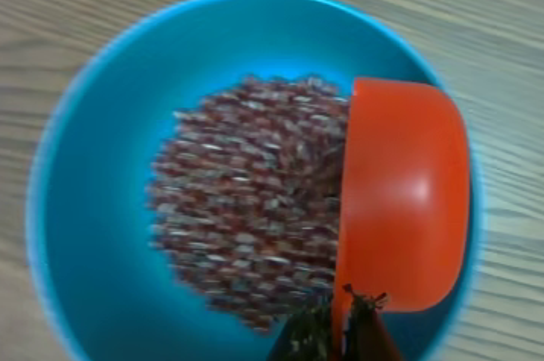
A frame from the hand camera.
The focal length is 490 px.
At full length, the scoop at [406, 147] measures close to 6cm.
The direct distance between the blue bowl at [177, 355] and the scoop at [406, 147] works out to 15cm.
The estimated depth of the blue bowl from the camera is 20cm.
